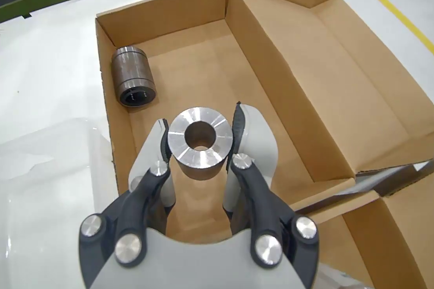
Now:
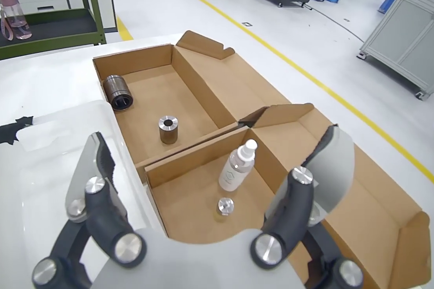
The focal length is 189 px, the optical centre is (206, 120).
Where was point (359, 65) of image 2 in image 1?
out of view
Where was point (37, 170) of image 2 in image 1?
[23, 200]
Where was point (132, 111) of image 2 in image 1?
[156, 107]
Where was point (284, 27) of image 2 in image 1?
out of view
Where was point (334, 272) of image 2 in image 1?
on the gripper
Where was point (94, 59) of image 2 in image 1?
[99, 18]
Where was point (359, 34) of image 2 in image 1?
out of view
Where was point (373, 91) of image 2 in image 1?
out of view
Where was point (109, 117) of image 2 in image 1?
[100, 146]
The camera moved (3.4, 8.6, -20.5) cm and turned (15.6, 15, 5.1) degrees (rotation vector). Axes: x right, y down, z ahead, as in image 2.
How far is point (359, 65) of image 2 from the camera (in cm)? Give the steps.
Match in image 1: out of view, so can't triangulate
Estimated depth ≈ 228.8 cm
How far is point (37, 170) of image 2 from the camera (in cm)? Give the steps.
Match in image 1: (23, 200)
Lens distortion: too large to triangulate
Estimated depth ≈ 33.3 cm
